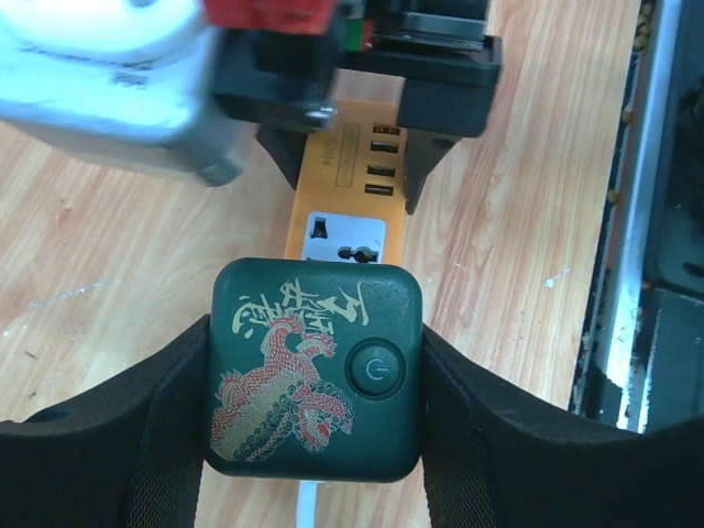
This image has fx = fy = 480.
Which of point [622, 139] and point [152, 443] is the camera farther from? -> point [622, 139]
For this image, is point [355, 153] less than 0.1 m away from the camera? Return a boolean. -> false
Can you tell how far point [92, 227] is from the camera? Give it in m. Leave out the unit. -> 0.233
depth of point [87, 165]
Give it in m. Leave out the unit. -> 0.244
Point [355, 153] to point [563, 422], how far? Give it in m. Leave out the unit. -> 0.165
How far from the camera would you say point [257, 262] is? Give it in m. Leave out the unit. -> 0.122
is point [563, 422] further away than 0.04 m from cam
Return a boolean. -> true
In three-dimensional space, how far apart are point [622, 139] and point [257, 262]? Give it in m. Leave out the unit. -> 0.233
